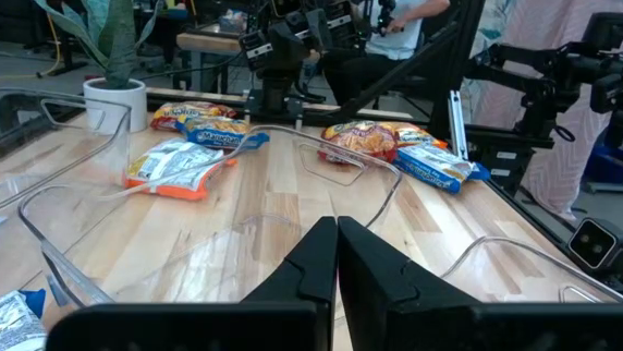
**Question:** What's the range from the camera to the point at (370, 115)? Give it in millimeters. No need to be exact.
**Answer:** 838mm.

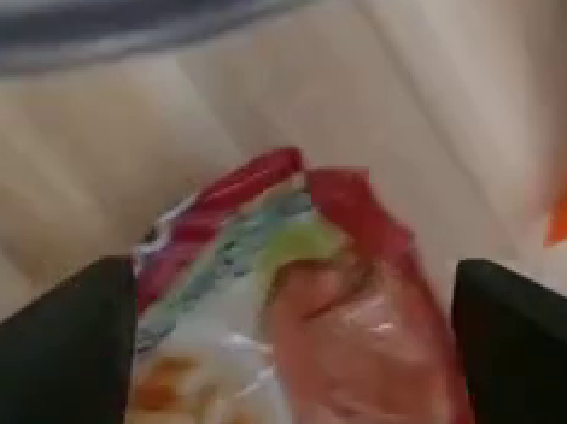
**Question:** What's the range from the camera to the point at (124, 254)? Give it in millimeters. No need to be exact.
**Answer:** 137mm.

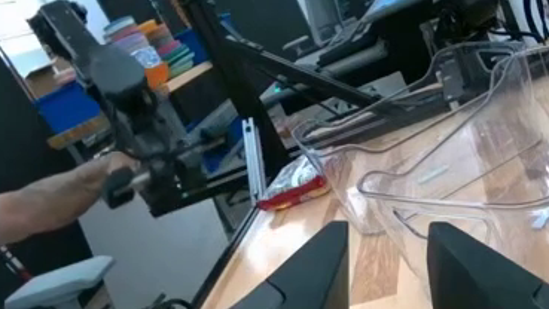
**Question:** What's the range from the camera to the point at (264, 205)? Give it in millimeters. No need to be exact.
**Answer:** 708mm.

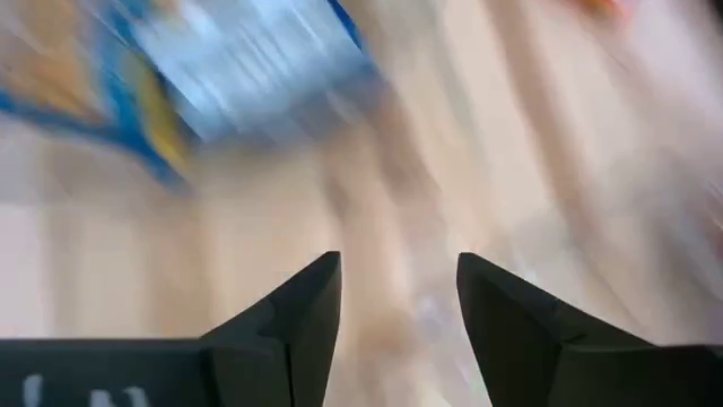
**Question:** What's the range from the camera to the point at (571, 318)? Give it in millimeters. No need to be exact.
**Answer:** 64mm.

